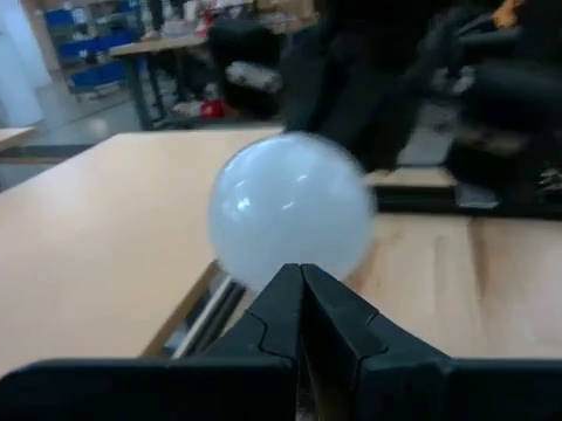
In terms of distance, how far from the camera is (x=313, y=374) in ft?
0.281

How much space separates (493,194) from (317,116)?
99 millimetres

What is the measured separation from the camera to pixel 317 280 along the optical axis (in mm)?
92

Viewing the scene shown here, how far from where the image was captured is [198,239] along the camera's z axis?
0.649 metres

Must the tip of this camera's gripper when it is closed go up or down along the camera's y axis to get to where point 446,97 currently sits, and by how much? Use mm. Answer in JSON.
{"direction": "up", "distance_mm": 75}

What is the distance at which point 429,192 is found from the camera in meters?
0.662

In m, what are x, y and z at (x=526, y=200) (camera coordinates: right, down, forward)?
(0.377, -0.015, 0.595)

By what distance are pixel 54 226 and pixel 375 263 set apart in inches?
25.16

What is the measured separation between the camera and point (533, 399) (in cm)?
3.6

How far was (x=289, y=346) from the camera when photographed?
6.1 cm

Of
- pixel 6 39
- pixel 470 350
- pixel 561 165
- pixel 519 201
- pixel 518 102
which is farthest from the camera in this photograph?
pixel 6 39

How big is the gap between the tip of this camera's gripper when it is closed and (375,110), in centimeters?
10.4

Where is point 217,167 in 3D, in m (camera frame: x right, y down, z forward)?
(-0.158, -0.105, 0.931)

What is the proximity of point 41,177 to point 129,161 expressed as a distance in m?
0.252

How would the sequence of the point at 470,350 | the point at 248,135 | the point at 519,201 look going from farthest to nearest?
the point at 248,135 → the point at 519,201 → the point at 470,350

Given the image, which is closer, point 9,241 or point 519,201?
point 519,201

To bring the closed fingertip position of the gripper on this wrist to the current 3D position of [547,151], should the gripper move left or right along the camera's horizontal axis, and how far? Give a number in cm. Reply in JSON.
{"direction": "right", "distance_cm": 11.1}

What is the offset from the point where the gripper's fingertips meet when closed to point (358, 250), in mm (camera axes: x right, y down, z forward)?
(21, -6, 21)

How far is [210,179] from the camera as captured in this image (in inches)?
34.49

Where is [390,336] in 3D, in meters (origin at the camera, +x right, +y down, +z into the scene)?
(0.018, 0.021, 0.065)

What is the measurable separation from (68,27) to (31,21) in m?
0.440

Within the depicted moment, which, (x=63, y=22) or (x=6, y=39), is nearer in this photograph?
(x=6, y=39)

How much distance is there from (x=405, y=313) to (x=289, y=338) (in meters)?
0.427

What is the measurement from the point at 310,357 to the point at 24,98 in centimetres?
569.9

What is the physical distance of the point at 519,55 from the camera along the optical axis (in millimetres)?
501

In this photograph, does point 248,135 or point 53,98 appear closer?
point 248,135

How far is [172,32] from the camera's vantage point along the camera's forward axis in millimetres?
2518
